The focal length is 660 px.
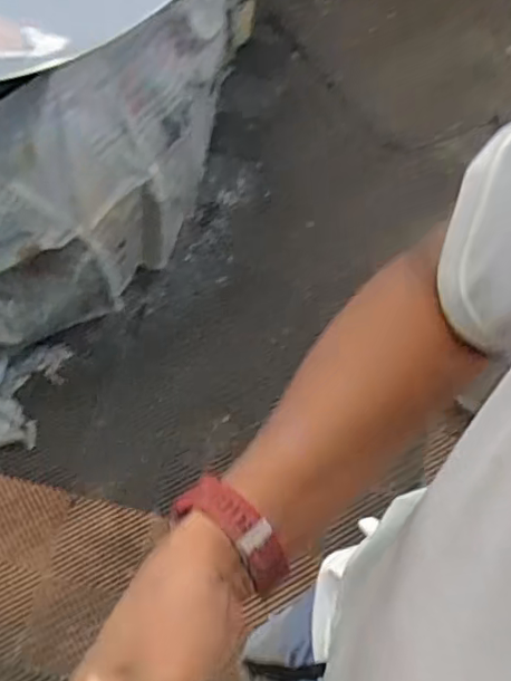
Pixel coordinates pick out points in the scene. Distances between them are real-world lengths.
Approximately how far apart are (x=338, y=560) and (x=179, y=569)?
11.55 inches

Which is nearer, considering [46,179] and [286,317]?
[46,179]

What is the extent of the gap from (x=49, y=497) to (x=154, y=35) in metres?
1.00

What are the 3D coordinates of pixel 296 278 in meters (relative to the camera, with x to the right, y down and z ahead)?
(0.109, -0.169, 1.945)

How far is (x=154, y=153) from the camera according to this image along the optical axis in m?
1.53

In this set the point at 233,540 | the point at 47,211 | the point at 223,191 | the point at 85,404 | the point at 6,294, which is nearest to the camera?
the point at 233,540

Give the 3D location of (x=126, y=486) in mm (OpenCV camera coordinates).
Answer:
(-309, 347, 1516)

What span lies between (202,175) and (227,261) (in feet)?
0.99

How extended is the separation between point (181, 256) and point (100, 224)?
0.56 metres

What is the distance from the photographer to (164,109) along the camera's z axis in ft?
4.99

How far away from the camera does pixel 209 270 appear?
74.96 inches

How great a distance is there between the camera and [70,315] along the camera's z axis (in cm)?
153.7

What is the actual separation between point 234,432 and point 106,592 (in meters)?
0.48

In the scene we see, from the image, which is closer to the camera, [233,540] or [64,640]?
[233,540]

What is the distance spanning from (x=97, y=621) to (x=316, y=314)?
1.00 meters

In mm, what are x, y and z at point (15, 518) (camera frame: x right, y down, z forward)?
(-564, 414, 1447)

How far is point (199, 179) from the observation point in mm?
2044

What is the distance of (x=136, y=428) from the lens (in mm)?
1684

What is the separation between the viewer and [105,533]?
1.46m

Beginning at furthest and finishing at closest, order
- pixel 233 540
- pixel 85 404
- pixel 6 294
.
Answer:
pixel 85 404 → pixel 6 294 → pixel 233 540

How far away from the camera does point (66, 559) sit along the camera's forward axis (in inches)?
55.02

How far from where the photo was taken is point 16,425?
1528 mm

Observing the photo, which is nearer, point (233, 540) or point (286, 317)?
point (233, 540)
